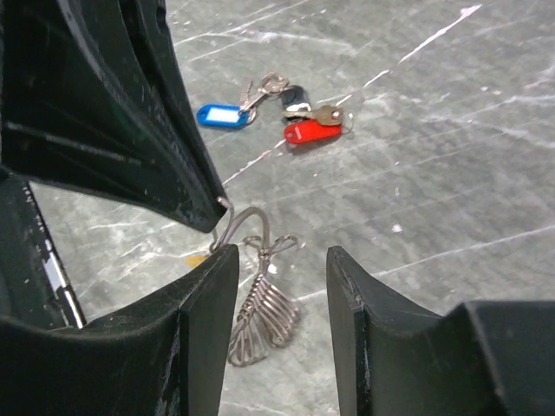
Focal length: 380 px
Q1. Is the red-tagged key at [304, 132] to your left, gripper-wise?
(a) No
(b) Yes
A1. a

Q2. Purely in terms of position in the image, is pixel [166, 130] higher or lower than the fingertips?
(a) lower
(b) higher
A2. b

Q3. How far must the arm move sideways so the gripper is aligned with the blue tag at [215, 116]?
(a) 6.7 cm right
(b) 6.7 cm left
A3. b

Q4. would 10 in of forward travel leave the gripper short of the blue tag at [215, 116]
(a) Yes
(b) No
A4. b

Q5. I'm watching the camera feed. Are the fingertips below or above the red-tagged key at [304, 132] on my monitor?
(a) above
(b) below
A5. b

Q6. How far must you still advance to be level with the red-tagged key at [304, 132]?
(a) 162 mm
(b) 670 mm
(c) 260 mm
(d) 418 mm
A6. a

